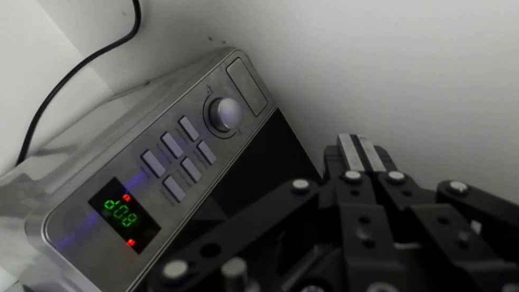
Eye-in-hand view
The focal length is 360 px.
> in the photo, does the lit green display have to go down or up to get to the round knob?
Up
> To end up at the round knob, should the lit green display be nudged left or right?
Right
> Is the measured width of the round knob above 2 cm?
Yes
